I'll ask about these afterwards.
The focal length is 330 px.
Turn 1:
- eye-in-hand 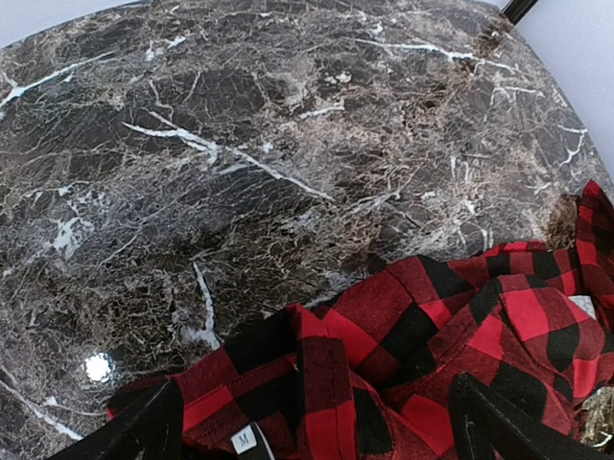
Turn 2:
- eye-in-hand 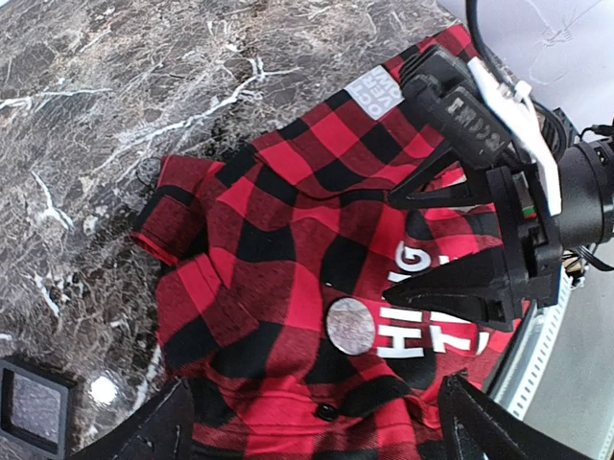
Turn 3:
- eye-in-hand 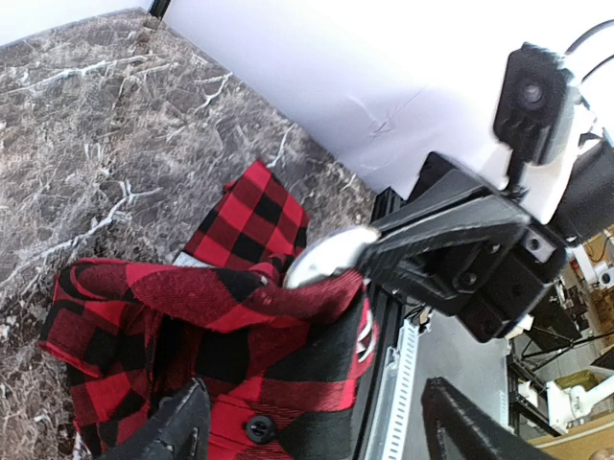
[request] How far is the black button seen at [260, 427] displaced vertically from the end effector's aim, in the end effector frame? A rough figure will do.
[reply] down 3 centimetres
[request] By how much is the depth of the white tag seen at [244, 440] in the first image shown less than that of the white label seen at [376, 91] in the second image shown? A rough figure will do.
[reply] 22 centimetres
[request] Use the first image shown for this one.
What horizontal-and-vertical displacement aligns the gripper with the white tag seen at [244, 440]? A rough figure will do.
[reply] left 3 centimetres / down 4 centimetres
